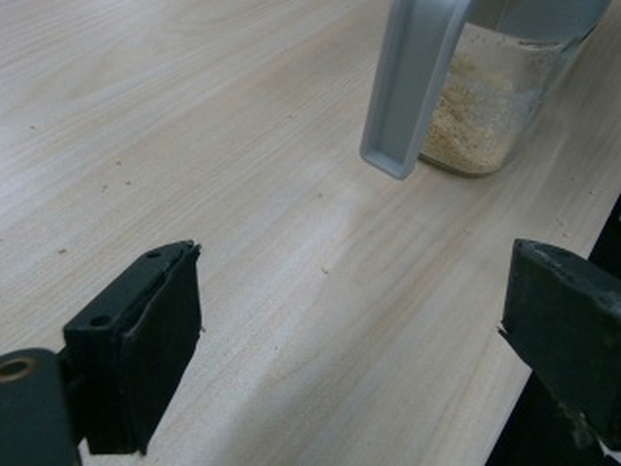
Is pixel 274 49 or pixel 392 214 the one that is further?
pixel 274 49

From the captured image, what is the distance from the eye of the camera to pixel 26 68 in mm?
230

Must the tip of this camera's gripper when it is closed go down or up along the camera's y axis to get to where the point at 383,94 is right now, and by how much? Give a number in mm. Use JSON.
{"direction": "up", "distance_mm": 56}

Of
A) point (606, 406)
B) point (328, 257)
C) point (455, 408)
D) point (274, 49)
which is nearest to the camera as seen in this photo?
point (606, 406)

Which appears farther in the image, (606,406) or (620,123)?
(620,123)

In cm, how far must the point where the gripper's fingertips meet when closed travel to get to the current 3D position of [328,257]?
5.5

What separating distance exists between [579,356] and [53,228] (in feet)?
0.60

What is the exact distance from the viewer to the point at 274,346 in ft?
0.48

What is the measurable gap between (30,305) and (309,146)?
13.1 centimetres

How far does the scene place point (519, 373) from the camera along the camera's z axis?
5.67 inches

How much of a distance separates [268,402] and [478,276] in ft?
0.31

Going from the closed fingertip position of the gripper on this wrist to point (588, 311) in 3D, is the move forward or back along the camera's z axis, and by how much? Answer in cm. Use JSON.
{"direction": "back", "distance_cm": 4.3}

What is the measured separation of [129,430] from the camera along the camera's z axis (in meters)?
0.07

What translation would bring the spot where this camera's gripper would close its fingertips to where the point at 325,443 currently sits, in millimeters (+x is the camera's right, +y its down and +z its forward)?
(-8, 58, 16)

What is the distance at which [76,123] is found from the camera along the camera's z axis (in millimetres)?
207

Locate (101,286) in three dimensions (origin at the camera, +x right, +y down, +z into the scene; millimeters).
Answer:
(-76, 20, 156)

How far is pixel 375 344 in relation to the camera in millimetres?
148

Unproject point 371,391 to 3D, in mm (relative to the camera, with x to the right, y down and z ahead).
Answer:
(20, 52, 139)

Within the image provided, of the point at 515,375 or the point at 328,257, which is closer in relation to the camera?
the point at 515,375

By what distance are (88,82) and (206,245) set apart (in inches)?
5.00

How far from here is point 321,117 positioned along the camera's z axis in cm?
21.7

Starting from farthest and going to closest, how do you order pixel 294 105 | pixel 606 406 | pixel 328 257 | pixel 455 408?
pixel 294 105
pixel 328 257
pixel 455 408
pixel 606 406

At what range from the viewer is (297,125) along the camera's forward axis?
0.21 meters

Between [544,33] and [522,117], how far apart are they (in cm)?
3.8

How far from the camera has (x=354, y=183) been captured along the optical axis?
0.628 ft

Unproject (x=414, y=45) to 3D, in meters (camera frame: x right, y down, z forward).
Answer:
(0.032, -0.059, 0.130)

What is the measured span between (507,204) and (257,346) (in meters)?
0.13
